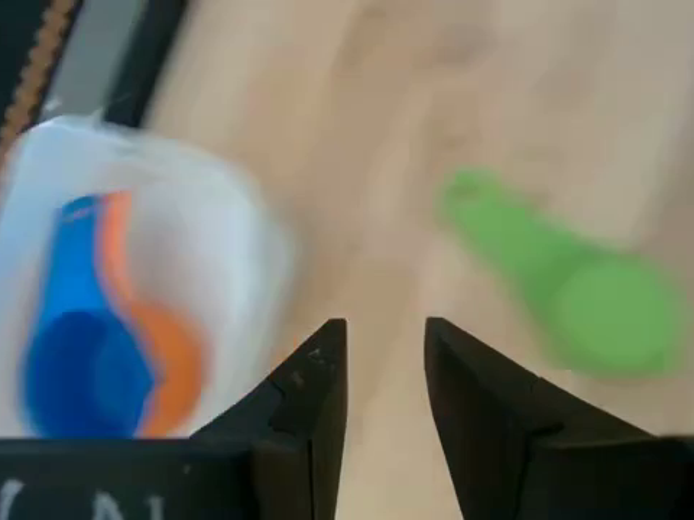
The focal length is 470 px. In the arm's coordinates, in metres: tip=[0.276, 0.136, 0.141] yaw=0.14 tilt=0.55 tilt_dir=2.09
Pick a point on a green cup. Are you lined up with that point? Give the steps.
Green cup: at (571, 282)
Where the gripper would land: (426, 343)
Gap right in the image ≈ 0.070 m
Gap up in the image ≈ 0.028 m
Image right, in the arm's axes = (cos(yaw), sin(yaw)) = (cos(0.14), sin(0.14)) = (0.990, 0.140)
Image up, in the arm's axes = (-sin(yaw), cos(yaw)) = (-0.140, 0.990)
Move = gap right * image right + gap up * image up = 0.070 * (0.990, 0.140) + 0.028 * (-0.140, 0.990) = (0.065, 0.038) m
New position = tip + move = (0.276, 0.136) + (0.065, 0.038) = (0.341, 0.174) m
Distance to move = sqrt(0.065^2 + 0.038^2) = 0.075 m
Lined up (within 0.02 m)? 0.075 >= 0.02, so no
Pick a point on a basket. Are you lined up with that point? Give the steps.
Basket: at (232, 230)
Where the gripper would land: (426, 343)
Gap right in the image ≈ -0.113 m
Gap up in the image ≈ 0.067 m
Image right, in the arm's axes = (cos(yaw), sin(yaw)) = (cos(0.14), sin(0.14)) = (0.990, 0.140)
Image up, in the arm's axes = (-sin(yaw), cos(yaw)) = (-0.140, 0.990)
Move = gap right * image right + gap up * image up = -0.113 * (0.990, 0.140) + 0.067 * (-0.140, 0.990) = (-0.121, 0.051) m
New position = tip + move = (0.276, 0.136) + (-0.121, 0.051) = (0.155, 0.187) m
Distance to move = sqrt((-0.121)^2 + 0.051^2) = 0.131 m
Lined up (within 0.02 m)? 0.131 >= 0.02, so no
